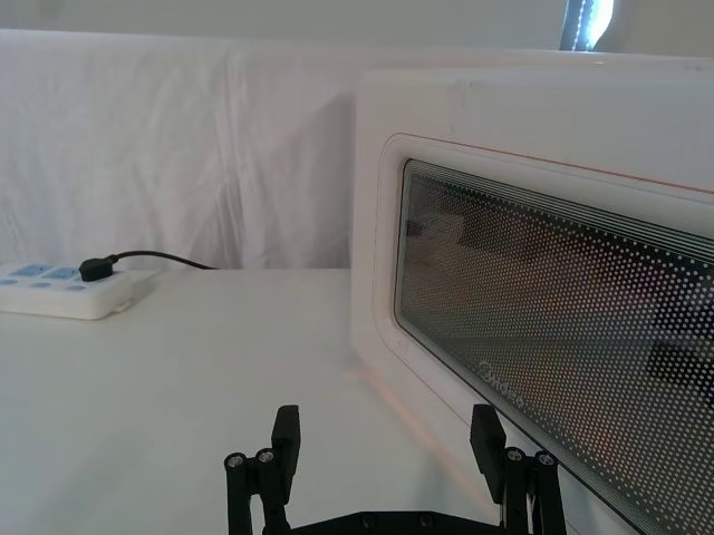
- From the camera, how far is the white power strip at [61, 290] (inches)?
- About 18.5 inches from the camera.
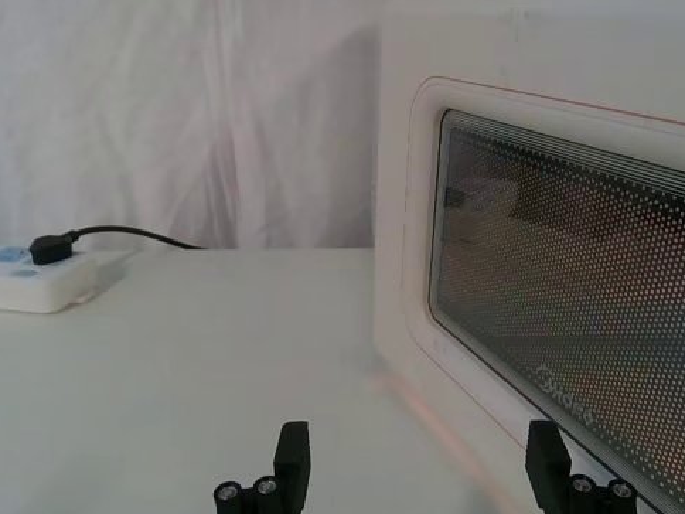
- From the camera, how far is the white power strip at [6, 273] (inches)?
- About 19.6 inches from the camera.
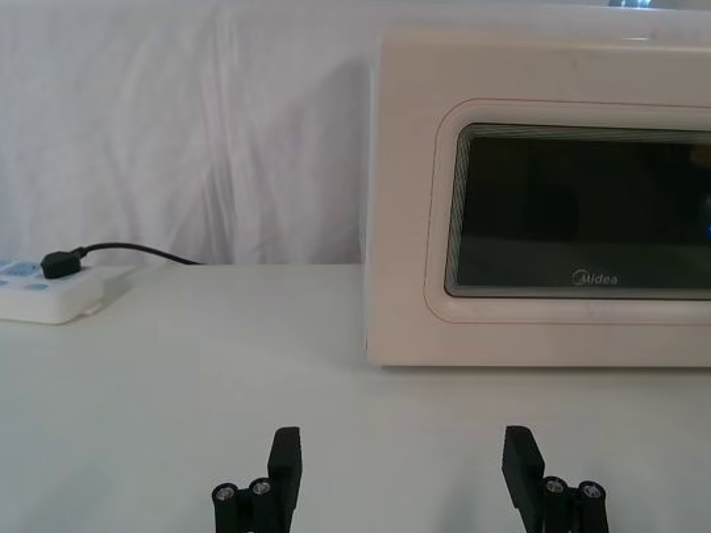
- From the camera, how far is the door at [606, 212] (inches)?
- About 14.3 inches from the camera.
